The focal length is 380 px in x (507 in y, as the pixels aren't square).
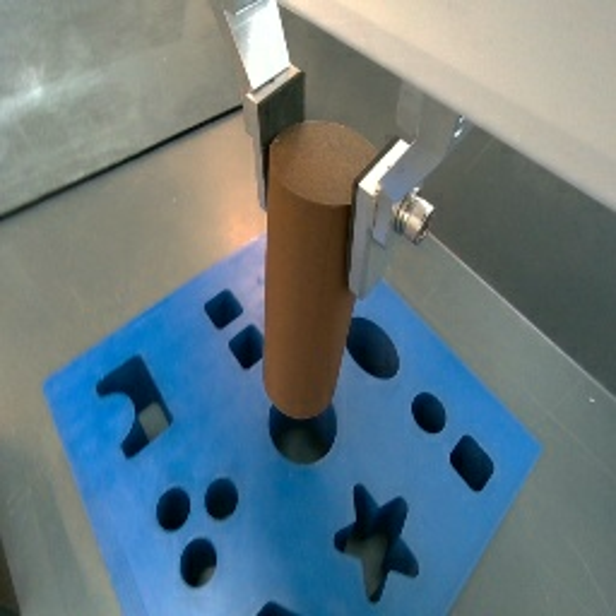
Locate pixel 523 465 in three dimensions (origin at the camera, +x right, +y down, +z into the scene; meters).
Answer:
(0.138, 0.073, 0.231)

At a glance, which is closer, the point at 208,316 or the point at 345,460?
the point at 345,460

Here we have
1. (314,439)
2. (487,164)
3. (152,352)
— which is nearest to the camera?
(152,352)

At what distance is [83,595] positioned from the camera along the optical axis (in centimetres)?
22.7

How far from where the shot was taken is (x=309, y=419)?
28.6 cm

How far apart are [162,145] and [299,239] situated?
0.399 m

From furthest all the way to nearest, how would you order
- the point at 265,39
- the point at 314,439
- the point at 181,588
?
1. the point at 314,439
2. the point at 181,588
3. the point at 265,39

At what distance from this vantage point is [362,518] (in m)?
0.234

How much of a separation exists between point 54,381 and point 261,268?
0.153 m

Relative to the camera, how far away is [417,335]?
10.83 inches

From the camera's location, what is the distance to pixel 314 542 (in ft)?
0.663

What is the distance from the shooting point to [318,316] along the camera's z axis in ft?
0.481

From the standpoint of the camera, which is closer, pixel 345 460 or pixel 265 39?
pixel 265 39

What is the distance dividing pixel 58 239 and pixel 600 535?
1.634 ft

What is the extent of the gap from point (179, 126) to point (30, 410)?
0.986ft

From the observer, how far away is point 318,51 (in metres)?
0.466

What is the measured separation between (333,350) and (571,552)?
225 mm

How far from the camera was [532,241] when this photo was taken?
13.25 inches

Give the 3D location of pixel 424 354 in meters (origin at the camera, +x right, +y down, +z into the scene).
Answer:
(0.088, 0.025, 0.267)

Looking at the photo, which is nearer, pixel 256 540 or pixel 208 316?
pixel 256 540

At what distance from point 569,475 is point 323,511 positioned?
0.669 feet

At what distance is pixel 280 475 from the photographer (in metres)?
0.219

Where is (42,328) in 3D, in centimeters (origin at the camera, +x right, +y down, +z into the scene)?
(-22.4, 1.3, 32.1)
